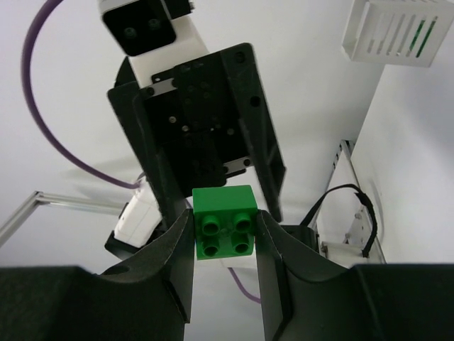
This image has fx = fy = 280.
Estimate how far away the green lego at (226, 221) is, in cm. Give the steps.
Real span ~ 3.7 cm
Endpoints: (224, 186), (228, 257)
Span in the image = sqrt((228 - 224)**2 + (257 - 186)**2) = 71 px
Depth = focal length * real span / span in the image = 280 * 3.7 / 71 = 14.6 cm
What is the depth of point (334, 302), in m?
0.048
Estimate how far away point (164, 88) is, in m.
0.212
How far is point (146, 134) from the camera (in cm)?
19.0
